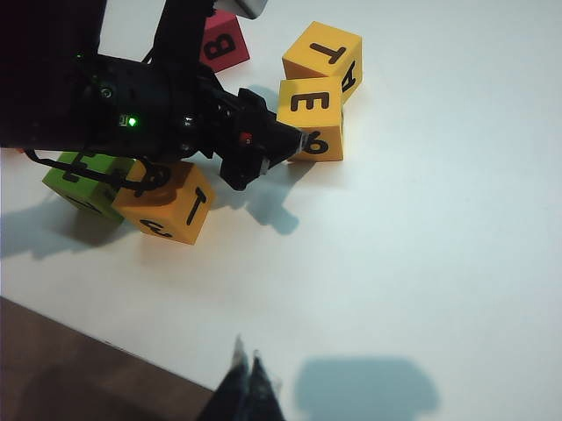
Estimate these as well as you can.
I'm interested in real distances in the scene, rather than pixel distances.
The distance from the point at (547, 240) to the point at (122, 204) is 12.2 inches.
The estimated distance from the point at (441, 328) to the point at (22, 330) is 48.6 inches.
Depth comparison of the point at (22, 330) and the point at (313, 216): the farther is the point at (22, 330).
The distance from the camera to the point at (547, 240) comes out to 11.2 inches.
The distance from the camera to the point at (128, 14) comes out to 19.4 inches.
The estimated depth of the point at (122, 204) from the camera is 11.8 inches.
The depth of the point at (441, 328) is 10.7 inches.
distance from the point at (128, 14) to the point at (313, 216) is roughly 14.5 inches
